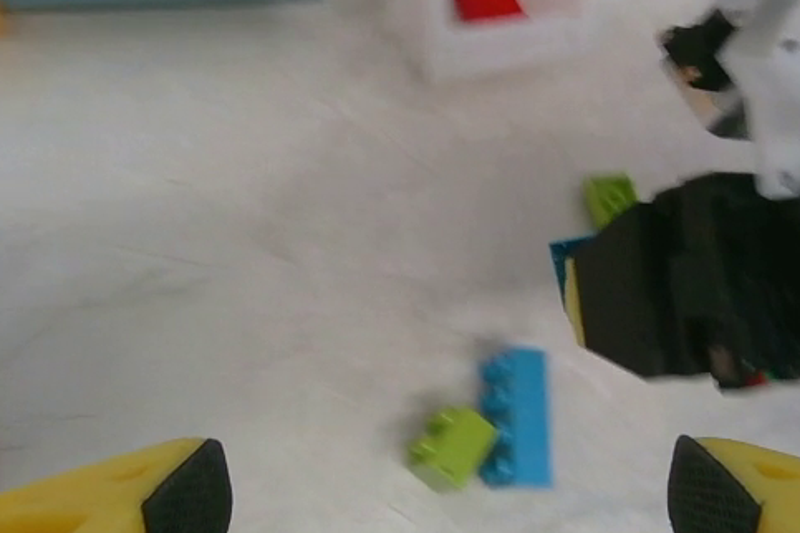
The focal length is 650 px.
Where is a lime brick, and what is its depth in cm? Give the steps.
Location: (454, 446)
Opposite edges: (426, 482), (478, 413)
Size in the image = sqrt((478 - 426)^2 + (482 - 413)^2) = 86 px
True size ≈ 3.8 cm
Depth = focal length * true size / size in the image = 650 * 3.8 / 86 = 28.7 cm
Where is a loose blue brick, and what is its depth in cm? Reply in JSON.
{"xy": [519, 414], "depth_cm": 29.8}
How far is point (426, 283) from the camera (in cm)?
34.3
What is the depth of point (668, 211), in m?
0.216
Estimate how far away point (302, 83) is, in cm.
36.8
